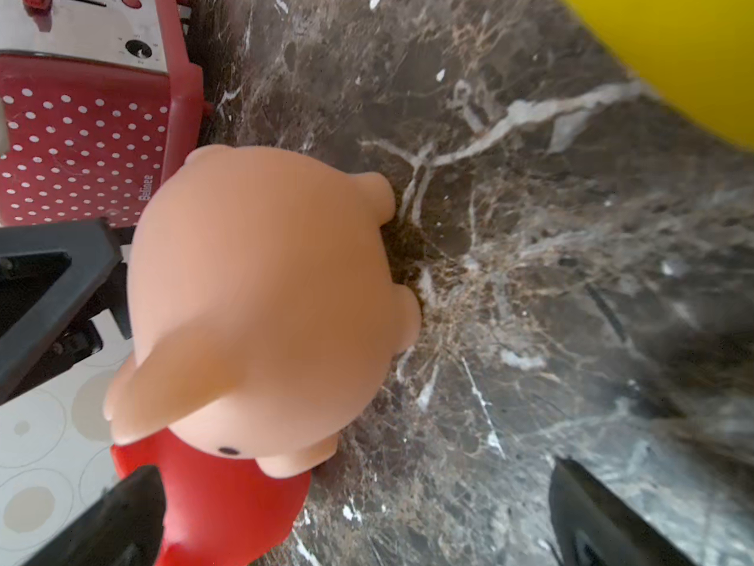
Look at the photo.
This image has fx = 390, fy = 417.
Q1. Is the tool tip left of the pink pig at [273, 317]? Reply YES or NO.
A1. NO

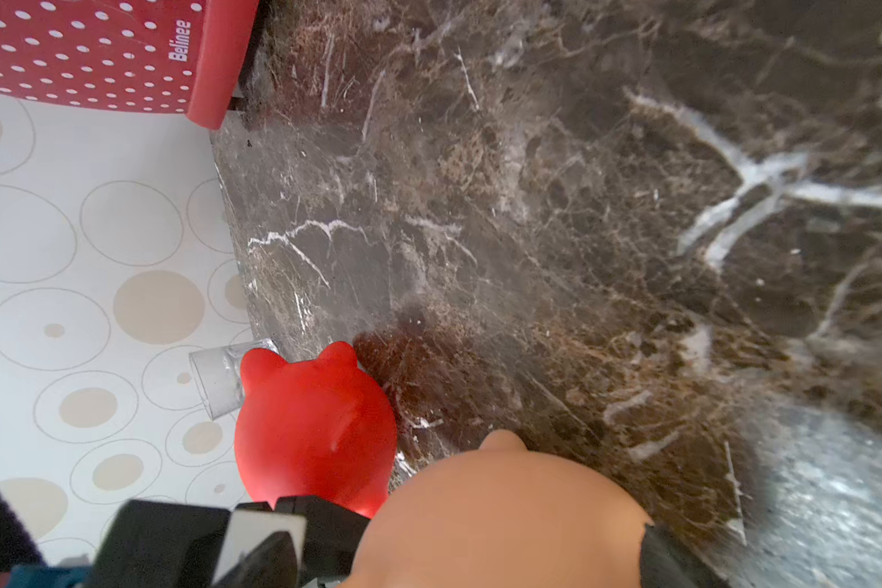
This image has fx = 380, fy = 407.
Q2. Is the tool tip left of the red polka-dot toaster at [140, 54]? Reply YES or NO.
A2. NO

